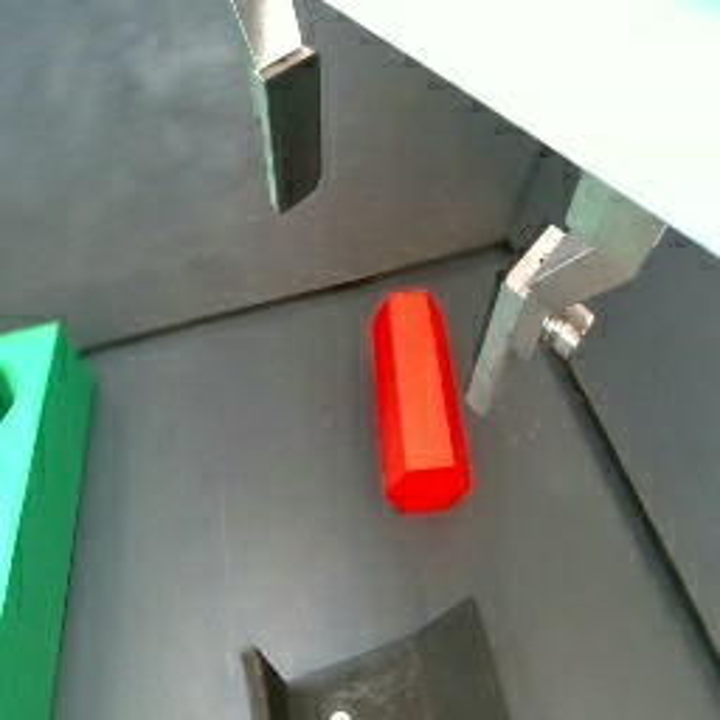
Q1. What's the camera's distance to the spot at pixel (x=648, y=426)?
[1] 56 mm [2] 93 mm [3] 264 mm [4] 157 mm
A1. 3

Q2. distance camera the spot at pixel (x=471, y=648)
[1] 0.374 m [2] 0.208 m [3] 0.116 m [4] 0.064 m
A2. 2

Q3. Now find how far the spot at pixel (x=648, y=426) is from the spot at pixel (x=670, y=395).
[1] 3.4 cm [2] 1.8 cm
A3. 2

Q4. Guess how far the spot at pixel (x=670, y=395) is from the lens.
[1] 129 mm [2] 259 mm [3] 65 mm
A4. 2

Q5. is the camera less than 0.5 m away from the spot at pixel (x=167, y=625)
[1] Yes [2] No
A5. 1

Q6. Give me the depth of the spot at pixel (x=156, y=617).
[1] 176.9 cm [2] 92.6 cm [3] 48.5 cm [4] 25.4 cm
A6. 4

